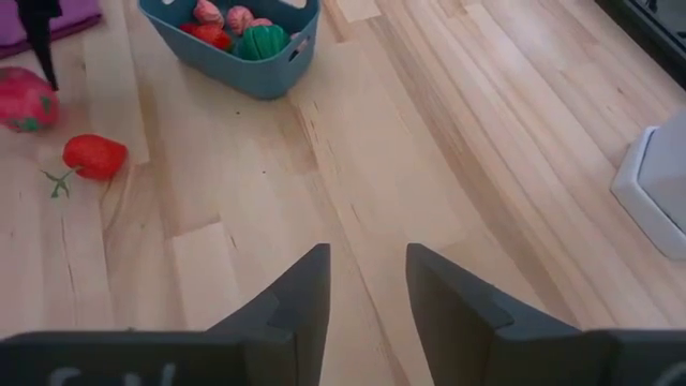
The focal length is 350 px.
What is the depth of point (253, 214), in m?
0.291
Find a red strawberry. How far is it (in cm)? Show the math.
Position in the image: (208, 32)
Opposite edges: (196, 26), (231, 43)
Span in the image = sqrt((231 - 196)**2 + (43 - 26)**2) = 39 px
Actual span ~ 3.9 cm
Depth = focal length * actual span / span in the image = 350 * 3.9 / 39 = 35.0 cm
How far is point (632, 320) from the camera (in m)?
0.270
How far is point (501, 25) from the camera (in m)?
0.395
